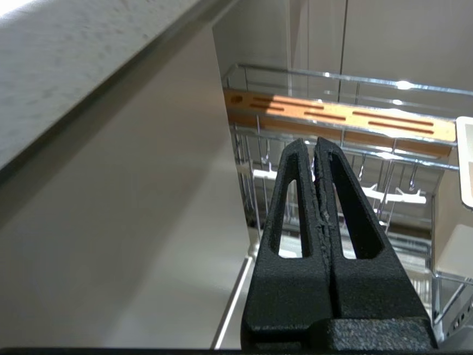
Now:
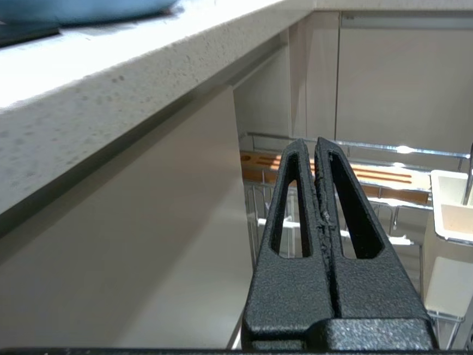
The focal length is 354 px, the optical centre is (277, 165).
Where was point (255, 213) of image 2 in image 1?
[249, 163]
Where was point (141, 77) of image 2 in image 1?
[21, 56]
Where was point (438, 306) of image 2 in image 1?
[450, 269]
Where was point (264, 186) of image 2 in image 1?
[259, 137]
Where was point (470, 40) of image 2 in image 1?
out of view
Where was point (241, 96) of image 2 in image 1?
[229, 19]
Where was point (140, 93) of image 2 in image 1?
[25, 86]
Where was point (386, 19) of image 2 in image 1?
out of view
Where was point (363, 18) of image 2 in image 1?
out of view
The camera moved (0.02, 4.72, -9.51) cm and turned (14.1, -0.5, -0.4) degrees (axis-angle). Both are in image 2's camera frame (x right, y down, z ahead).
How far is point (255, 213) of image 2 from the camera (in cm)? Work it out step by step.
In image 1: (249, 163)
Lens distortion: small
With the camera's turn undone = (249, 163) rotated by (-14.1, 0.5, 0.4) degrees = (251, 252)
Parallax in y = 252 − 213 = 39 px
Pixels from centre = 252 − 165 = 87 px
Depth = (focal length × move down − pixels from centre × move ahead) / parallax = (354 × 4.72 − 87 × (-9.51)) / 39 = (1670.88 − (-827.37)) / 39 = 2498.25 / 39 = 64.1 cm
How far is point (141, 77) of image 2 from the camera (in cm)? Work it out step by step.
In image 1: (21, 56)
Lens distortion: small
With the camera's turn undone = (21, 56) rotated by (-14.1, 0.5, 0.4) degrees = (37, 145)
Parallax in x = 37 − 141 = -104 px
Pixels from centre = 37 − 277 = -240 px
Depth = (focal length × move right − pixels from centre × move ahead) / parallax = (354 × 0.02 − (-240) × (-9.51)) / (-104) = (7.08 − 2282.4) / (-104) = -2275.32 / (-104) = 21.9 cm
